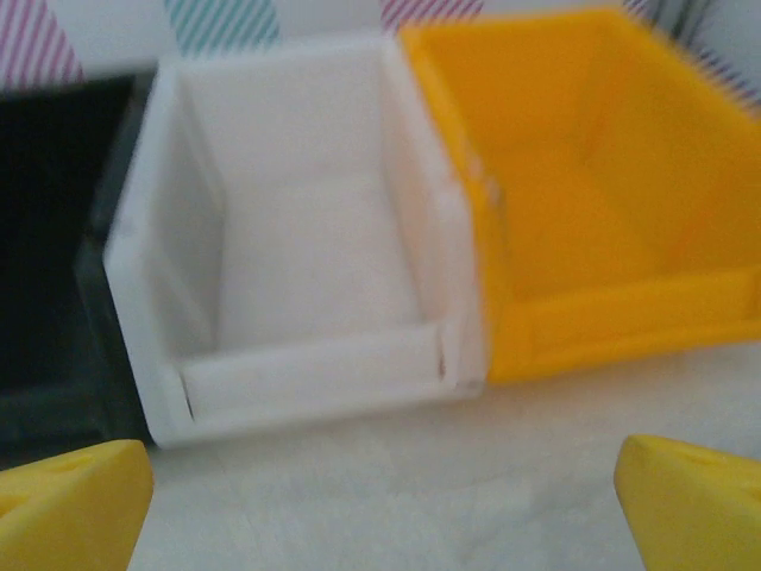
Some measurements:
Operator: If something struck the orange container @ <609, 167> on its left as seen in the photo, would the orange container @ <609, 167> move toward the middle or the edge of the frame?
Robot: the edge
Operator: Left or right: which direction should I push the orange container @ <609, 167> to close its gap with the photo's centre line?
Robot: left
